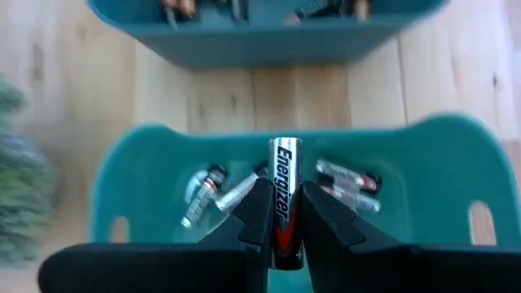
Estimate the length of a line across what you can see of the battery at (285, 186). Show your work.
Actual size ≈ 4.4 cm
Edge pixels: (285, 137), (286, 269)
Apparent size = sqrt((286 - 285)^2 + (269 - 137)^2) = 132 px
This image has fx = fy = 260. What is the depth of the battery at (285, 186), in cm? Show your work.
Depth = focal length * actual size / apparent size = 260 * 4.4 / 132 = 8.7 cm
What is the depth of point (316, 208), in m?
0.079
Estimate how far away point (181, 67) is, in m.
0.208
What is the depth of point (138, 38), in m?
0.147
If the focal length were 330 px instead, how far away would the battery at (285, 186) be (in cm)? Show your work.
Depth = focal length * actual size / apparent size = 330 * 4.4 / 132 = 11.0 cm
